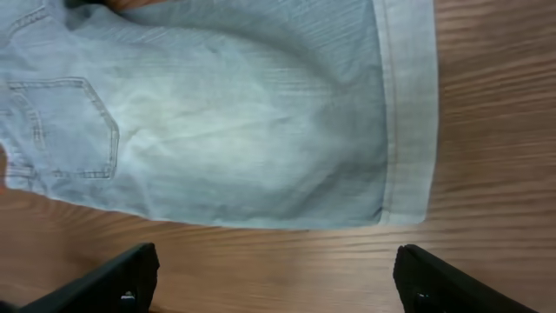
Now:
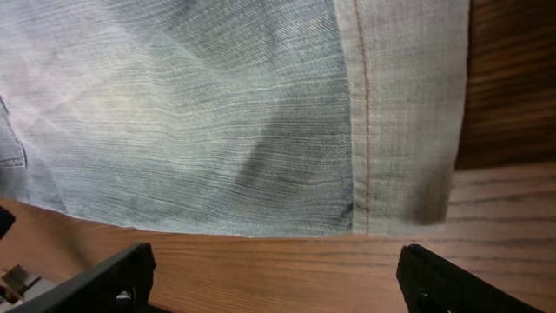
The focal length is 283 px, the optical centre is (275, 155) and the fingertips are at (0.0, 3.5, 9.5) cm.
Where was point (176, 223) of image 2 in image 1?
[262, 221]
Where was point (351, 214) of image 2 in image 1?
[380, 213]
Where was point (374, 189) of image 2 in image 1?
[394, 200]
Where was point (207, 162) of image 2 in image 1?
[291, 183]
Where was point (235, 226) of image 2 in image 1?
[308, 221]
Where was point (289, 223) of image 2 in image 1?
[343, 219]
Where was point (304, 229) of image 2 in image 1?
[351, 222]
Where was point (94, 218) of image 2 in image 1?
[181, 220]
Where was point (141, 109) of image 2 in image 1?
[251, 148]
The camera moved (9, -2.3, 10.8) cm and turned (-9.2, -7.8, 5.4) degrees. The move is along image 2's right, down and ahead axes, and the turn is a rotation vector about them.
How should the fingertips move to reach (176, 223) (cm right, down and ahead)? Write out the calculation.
Same point in image 1: (262, 221)
Lens distortion: small
With the camera's turn undone = (262, 221) rotated by (9.2, 7.8, -5.4) degrees = (305, 174)
Shift in x = 305 − 176 = 129 px
Pixels from centre = 305 − 275 = 30 px
Depth = (focal length × move right − pixels from centre × move ahead) / shift = (283 × 9 − 30 × 10.8) / 129 = (2547 − 324) / 129 = 2223 / 129 = 17.2 cm
Right of the camera = (x − centre x) × depth / focal length = (176 − 275) × 17.2 / 283 = -6.0 cm
Down from the camera = (y − centre y) × depth / focal length = (223 − 155) × 17.2 / 283 = 4.1 cm
From the fingertips = (right, down, depth) − fingertips = (-6.0, 4.1, 17.2) − (0.0, 3.5, 9.5) = (-6.0, 0.6, 7.7) cm
Between the fingers? no
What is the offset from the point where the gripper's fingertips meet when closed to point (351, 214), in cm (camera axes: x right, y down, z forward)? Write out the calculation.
Same point in image 1: (380, 213)
Lens distortion: small
With the camera's turn undone = (380, 213) rotated by (9.2, 7.8, -5.4) degrees = (427, 157)
Shift in x = 427 − 351 = 76 px
Pixels from centre = 427 − 275 = 152 px
Depth = (focal length × move right − pixels from centre × move ahead) / shift = (283 × 9 − 152 × 10.8) / 76 = (2547 − 1641.6) / 76 = 905.4 / 76 = 11.9 cm
Right of the camera = (x − centre x) × depth / focal length = (351 − 275) × 11.9 / 283 = 3.2 cm
Down from the camera = (y − centre y) × depth / focal length = (214 − 155) × 11.9 / 283 = 2.5 cm
From the fingertips = (right, down, depth) − fingertips = (3.2, 2.5, 11.9) − (0.0, 3.5, 9.5) = (3.2, -1.0, 2.4) cm
Between the fingers? no
